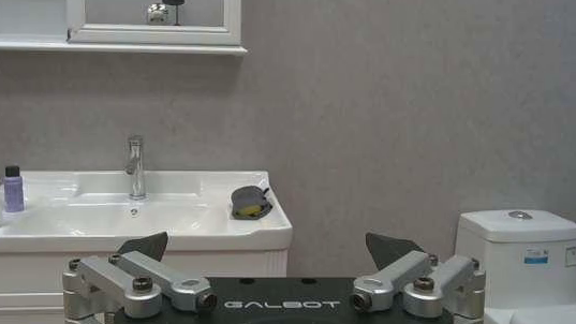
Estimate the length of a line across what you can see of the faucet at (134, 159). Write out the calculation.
Actual size ≈ 19.5 cm
Opposite edges: (133, 135), (136, 198)
Size in pixels = sqrt((136 - 133)^2 + (198 - 135)^2) = 63 px
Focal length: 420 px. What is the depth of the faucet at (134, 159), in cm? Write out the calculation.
Depth = focal length * actual size / size in pixels = 420 * 19.5 / 63 = 130.0 cm
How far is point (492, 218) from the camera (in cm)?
138.7
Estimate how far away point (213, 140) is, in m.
1.350
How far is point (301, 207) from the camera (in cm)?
141.3
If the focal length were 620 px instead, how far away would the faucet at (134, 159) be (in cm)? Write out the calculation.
Depth = focal length * actual size / size in pixels = 620 * 19.5 / 63 = 191.9 cm
